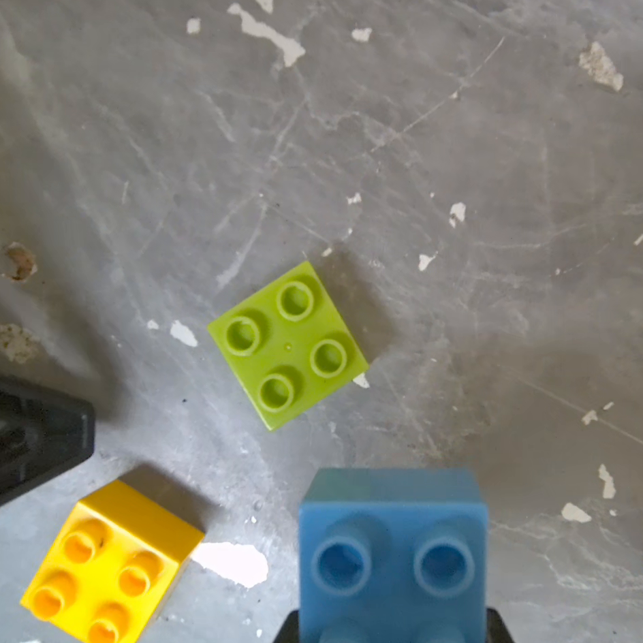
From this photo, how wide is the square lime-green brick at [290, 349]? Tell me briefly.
About 3.2 cm.

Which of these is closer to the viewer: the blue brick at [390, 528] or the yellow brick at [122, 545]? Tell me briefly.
The blue brick, it seems.

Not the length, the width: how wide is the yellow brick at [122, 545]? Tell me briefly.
Around 3.1 cm, I'd say.

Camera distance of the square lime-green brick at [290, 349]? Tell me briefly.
Estimated at 12.2 cm.

